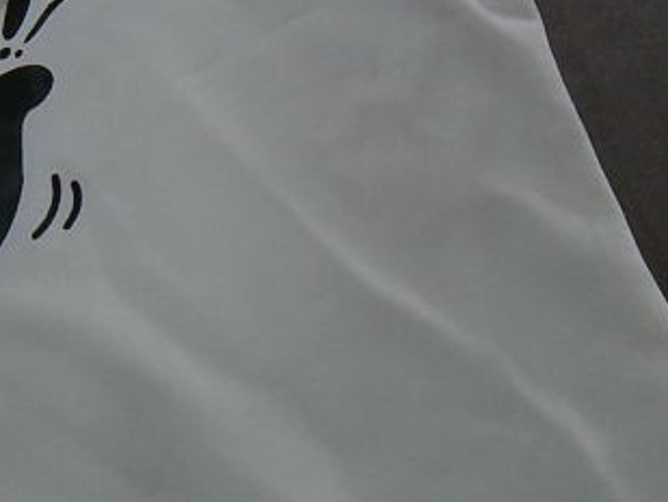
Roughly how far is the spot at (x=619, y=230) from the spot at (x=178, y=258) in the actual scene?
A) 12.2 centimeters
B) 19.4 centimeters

A)

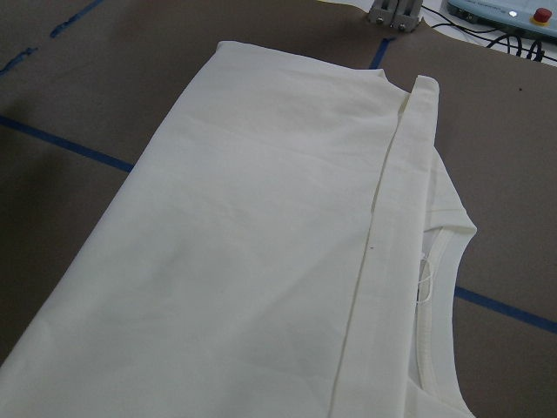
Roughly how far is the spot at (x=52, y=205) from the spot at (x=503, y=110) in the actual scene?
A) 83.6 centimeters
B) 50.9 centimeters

B)

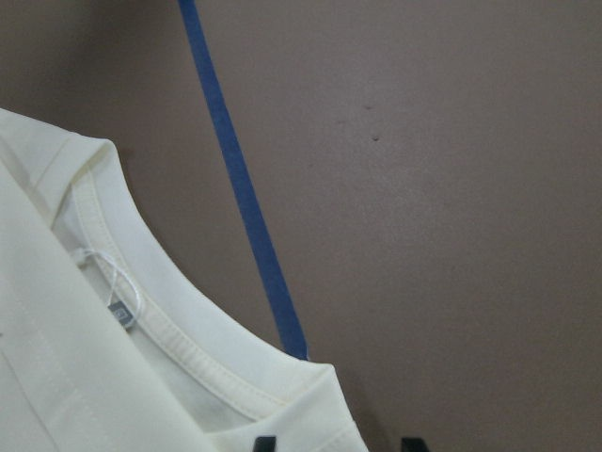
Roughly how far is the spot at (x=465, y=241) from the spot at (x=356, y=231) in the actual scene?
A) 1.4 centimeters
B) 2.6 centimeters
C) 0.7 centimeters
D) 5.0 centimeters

D)

